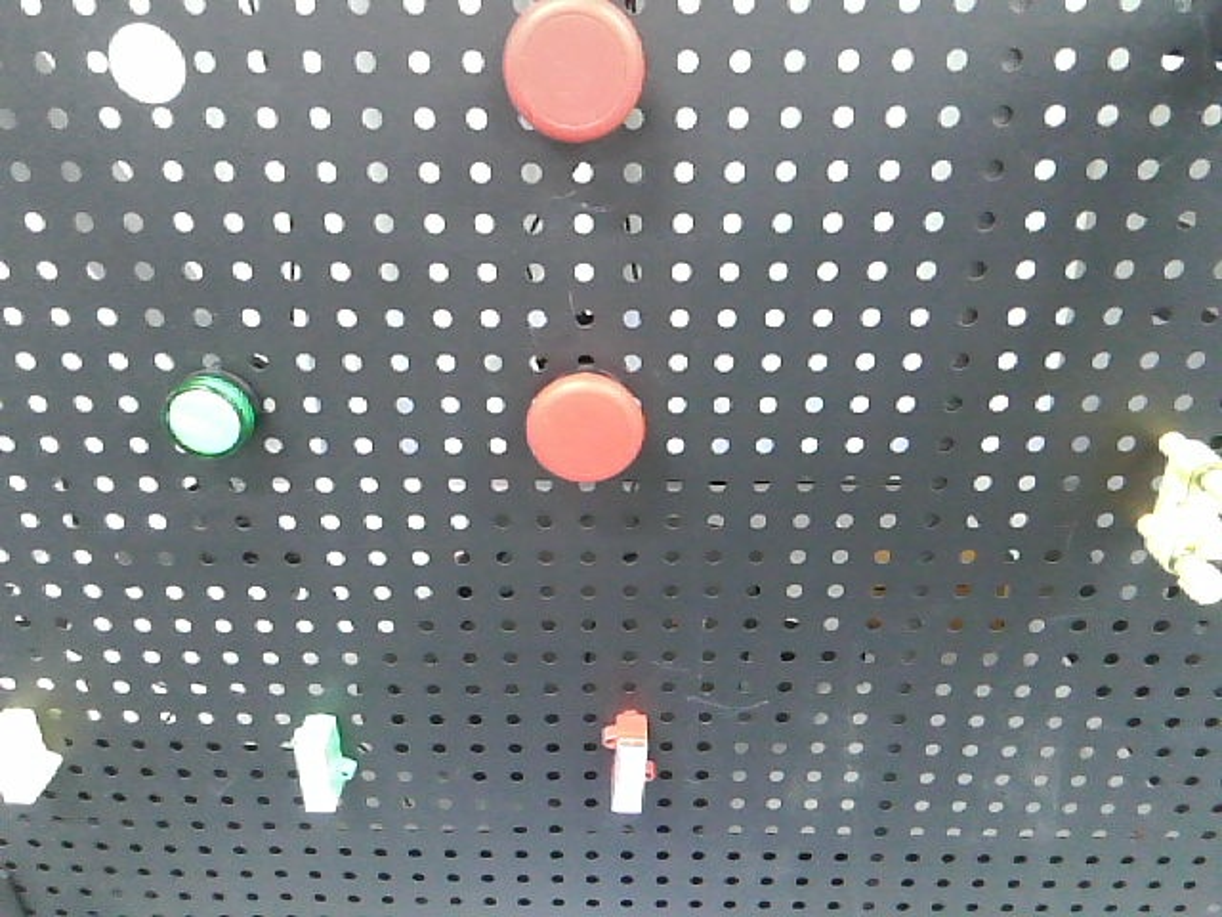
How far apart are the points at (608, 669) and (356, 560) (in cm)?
10.8
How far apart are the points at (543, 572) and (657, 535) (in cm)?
4.6
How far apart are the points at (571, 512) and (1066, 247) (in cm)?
18.8
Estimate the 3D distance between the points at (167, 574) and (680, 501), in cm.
19.8
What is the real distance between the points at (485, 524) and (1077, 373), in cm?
21.4
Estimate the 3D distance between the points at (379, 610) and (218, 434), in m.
0.092
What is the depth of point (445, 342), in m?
0.316
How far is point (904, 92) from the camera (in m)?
0.282
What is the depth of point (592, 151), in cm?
29.0
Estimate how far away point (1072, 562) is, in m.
0.356
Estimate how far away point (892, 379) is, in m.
0.321
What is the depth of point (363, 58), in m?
0.278
